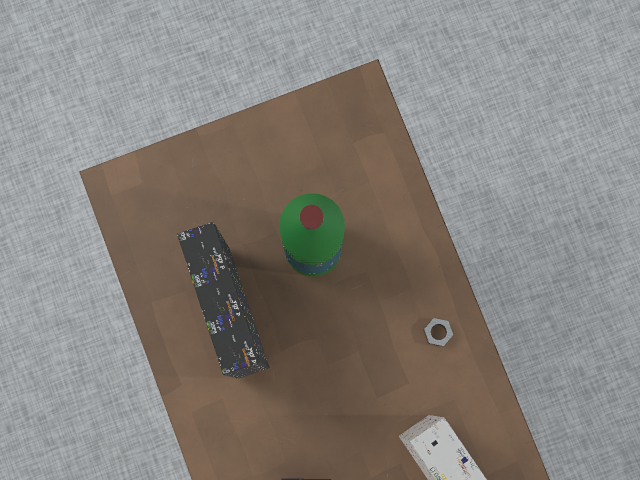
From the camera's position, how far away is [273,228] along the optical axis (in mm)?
1756

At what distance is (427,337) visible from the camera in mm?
1713

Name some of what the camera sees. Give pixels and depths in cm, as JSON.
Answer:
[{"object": "bottle", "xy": [312, 234], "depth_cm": 147.2}]

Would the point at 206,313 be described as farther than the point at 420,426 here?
No

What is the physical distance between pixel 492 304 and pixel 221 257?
1.248 m

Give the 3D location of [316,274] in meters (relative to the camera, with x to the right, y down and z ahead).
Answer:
(-0.005, 0.052, 1.717)

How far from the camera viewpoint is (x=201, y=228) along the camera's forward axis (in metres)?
1.476

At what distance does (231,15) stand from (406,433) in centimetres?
135.8

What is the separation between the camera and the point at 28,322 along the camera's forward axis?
8.503ft

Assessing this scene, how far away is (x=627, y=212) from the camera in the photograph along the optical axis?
8.619 feet

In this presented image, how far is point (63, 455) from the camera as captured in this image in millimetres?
2550

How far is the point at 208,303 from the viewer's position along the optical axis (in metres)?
1.463

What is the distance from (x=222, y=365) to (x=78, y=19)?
58.40 inches

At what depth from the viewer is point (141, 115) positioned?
104.67 inches

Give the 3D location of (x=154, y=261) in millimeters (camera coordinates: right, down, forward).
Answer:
(-255, 33, 1749)

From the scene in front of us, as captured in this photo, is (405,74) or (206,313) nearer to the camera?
(206,313)

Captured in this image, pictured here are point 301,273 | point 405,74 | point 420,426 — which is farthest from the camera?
point 405,74

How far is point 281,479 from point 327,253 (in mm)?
380
